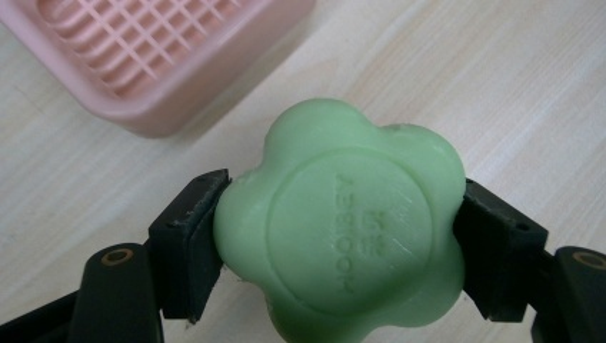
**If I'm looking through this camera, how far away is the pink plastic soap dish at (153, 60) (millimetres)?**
135

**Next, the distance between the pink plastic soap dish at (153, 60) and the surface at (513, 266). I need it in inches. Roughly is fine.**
6

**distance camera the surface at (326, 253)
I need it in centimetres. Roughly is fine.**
7

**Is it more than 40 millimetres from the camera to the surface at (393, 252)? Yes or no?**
Yes.

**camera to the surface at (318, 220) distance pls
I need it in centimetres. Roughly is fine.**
7

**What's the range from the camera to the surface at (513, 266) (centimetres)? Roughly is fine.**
7

